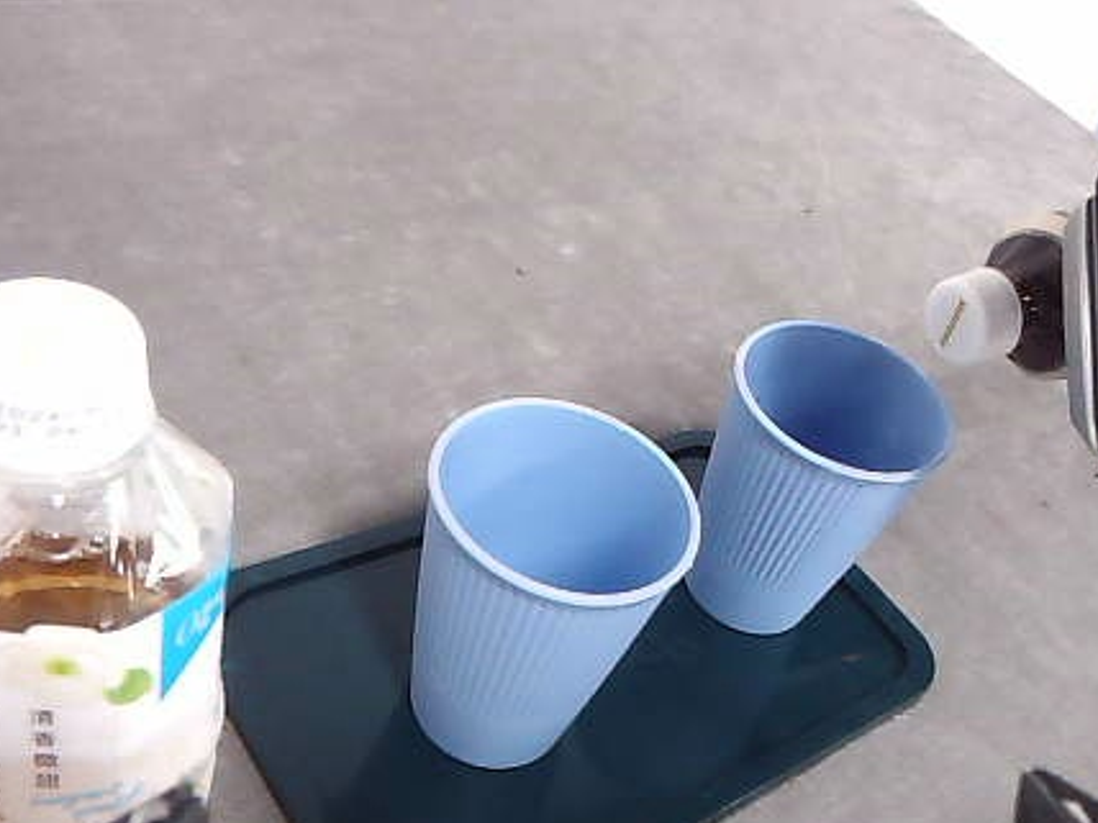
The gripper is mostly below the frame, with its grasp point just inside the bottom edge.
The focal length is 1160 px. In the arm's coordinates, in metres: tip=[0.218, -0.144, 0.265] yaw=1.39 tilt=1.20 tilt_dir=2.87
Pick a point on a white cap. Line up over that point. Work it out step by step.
White cap: pixel (39, 352)
Where the gripper would land: below the image
Offset right in the image ≈ -0.090 m
Offset up in the image ≈ 0.086 m
Image right, in the arm's axes = (cos(yaw), sin(yaw)) = (cos(1.39), sin(1.39)) = (0.180, 0.984)
Image up, in the arm's axes = (-sin(yaw), cos(yaw)) = (-0.984, 0.180)
Move = offset right * image right + offset up * image up = -0.090 * (0.180, 0.984) + 0.086 * (-0.984, 0.180) = (-0.101, -0.073) m
Target = tip + move = (0.218, -0.144) + (-0.101, -0.073) = (0.117, -0.217) m
Length of the move = sqrt((-0.101)^2 + (-0.073)^2) = 0.125 m
Lined up to begin with (within 0.02 m)? 0.125 >= 0.02, so no
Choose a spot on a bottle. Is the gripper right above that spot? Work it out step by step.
Bottle: pixel (50, 529)
Where the gripper would land: below the image
Offset right in the image ≈ -0.089 m
Offset up in the image ≈ 0.078 m
Image right, in the arm's axes = (cos(yaw), sin(yaw)) = (cos(1.39), sin(1.39)) = (0.180, 0.984)
Image up, in the arm's axes = (-sin(yaw), cos(yaw)) = (-0.984, 0.180)
Move = offset right * image right + offset up * image up = -0.089 * (0.180, 0.984) + 0.078 * (-0.984, 0.180) = (-0.093, -0.074) m
Target = tip + move = (0.218, -0.144) + (-0.093, -0.074) = (0.125, -0.218) m
Length of the move = sqrt((-0.093)^2 + (-0.074)^2) = 0.119 m
Lined up (within 0.02 m)? 0.119 >= 0.02, so no
